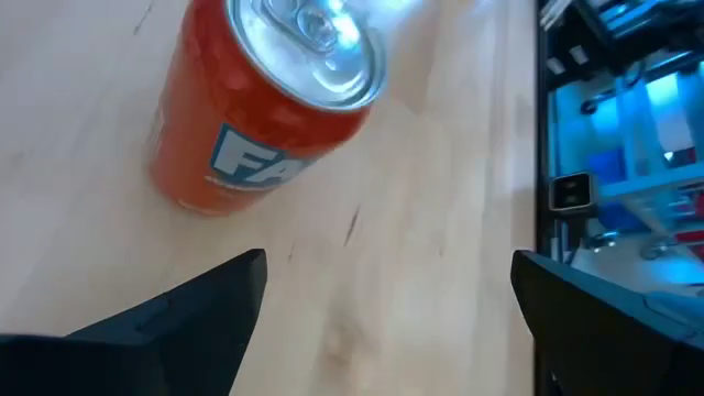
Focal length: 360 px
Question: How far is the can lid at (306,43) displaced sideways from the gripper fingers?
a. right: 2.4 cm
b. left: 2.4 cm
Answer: b. left: 2.4 cm

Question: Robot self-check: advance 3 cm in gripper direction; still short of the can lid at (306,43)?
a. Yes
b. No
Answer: b. No

